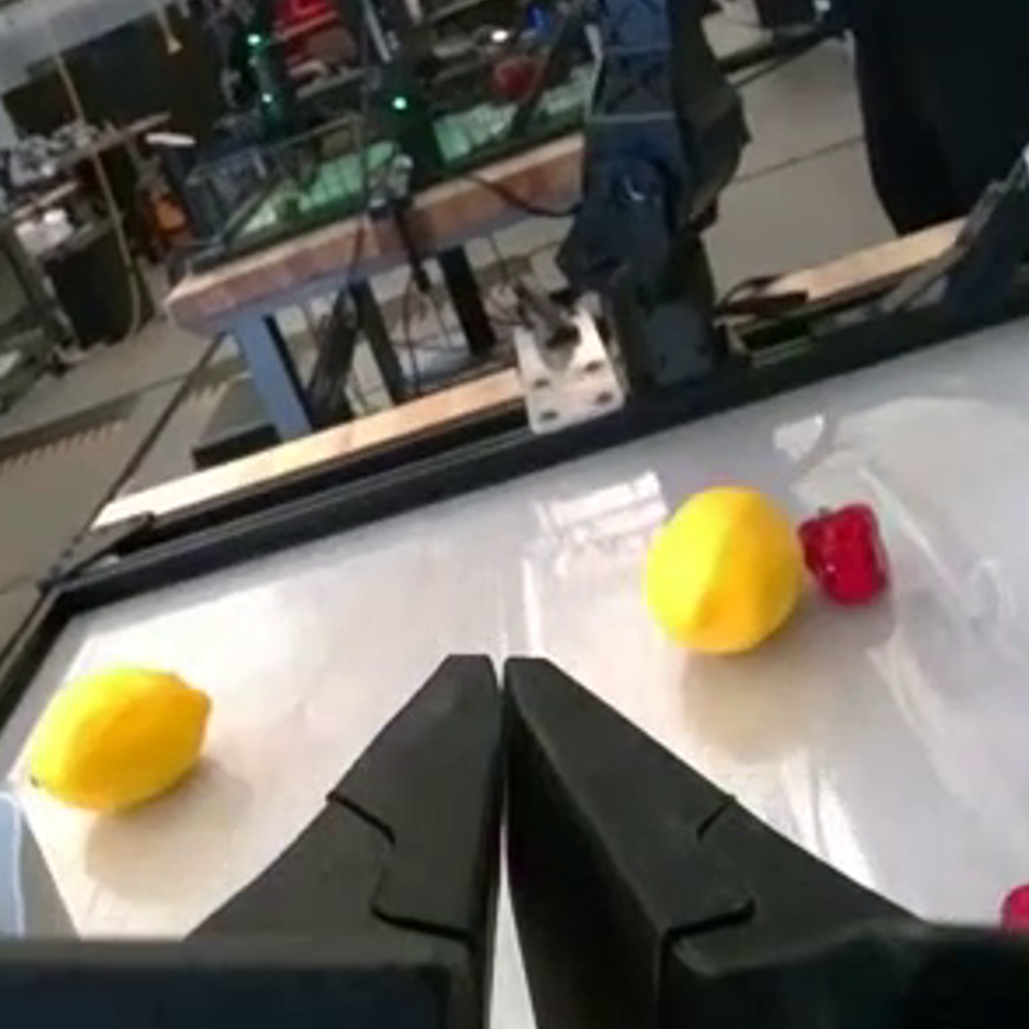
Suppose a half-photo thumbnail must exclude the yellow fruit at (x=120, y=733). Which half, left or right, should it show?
Right.
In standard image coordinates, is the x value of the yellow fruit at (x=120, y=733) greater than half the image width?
No.
